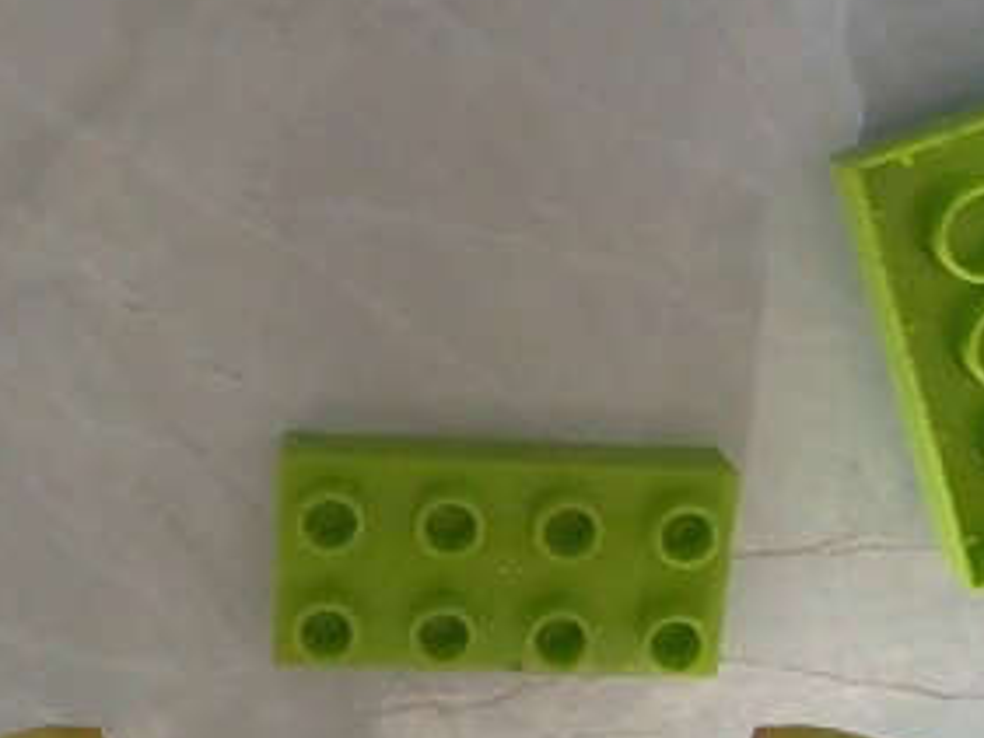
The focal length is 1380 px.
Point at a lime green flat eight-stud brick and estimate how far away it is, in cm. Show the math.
Pixel: (509, 554)
Edges: (279, 547), (731, 564)
Apparent size = sqrt((731 - 279)^2 + (564 - 547)^2) = 452 px
Real size ≈ 6.2 cm
Depth = focal length * real size / apparent size = 1380 * 6.2 / 452 = 18.9 cm
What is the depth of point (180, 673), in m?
0.20
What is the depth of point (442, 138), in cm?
18.7
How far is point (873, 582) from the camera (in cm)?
20.3
